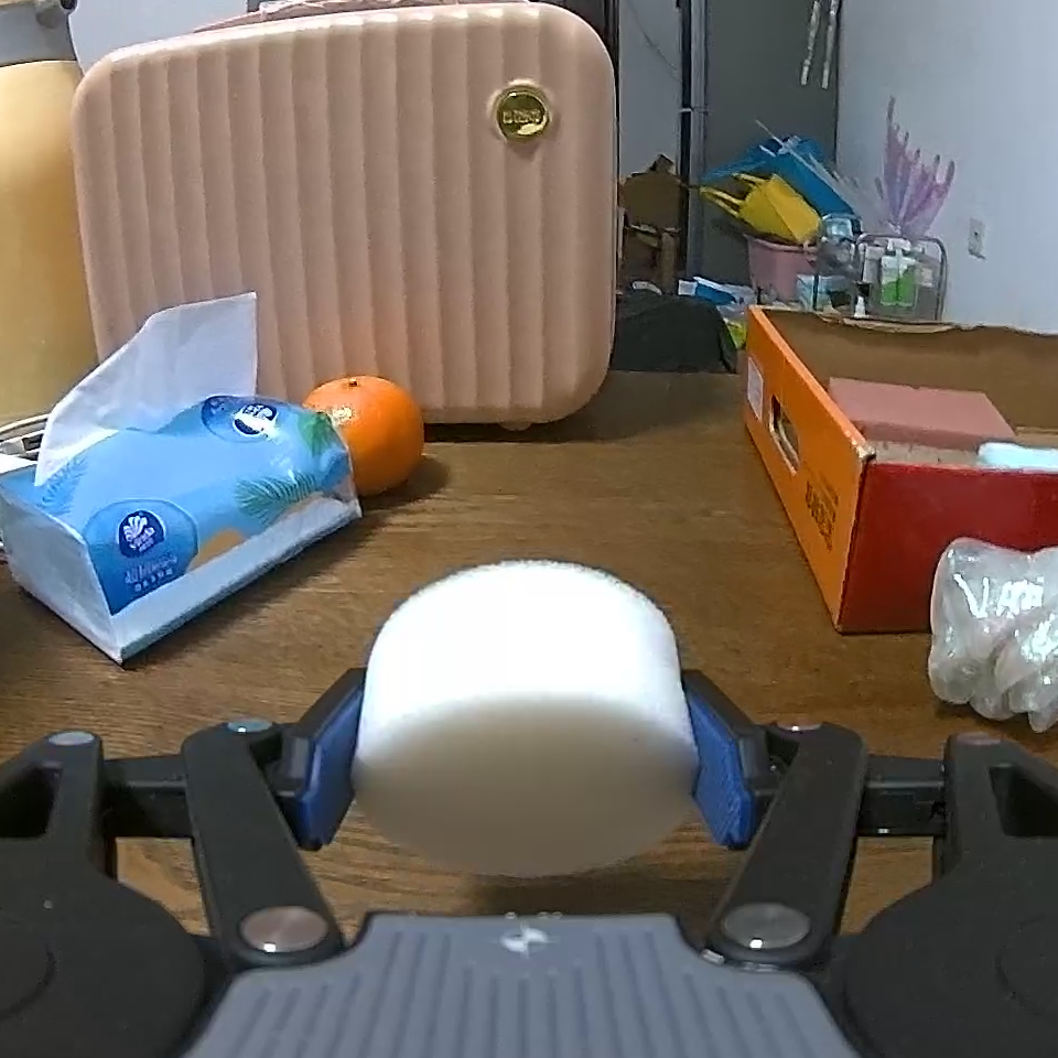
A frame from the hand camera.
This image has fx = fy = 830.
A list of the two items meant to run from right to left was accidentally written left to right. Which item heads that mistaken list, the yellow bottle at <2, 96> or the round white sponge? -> The yellow bottle.
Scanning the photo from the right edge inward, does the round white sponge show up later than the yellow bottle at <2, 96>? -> No.
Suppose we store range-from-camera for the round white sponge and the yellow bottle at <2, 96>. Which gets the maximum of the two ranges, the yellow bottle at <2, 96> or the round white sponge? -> The yellow bottle.
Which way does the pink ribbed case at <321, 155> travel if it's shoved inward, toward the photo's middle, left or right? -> Right.
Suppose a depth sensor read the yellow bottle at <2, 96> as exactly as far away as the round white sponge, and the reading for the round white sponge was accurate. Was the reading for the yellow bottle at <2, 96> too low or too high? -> Too low.
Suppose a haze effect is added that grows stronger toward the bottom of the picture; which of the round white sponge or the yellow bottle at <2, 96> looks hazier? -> The round white sponge.
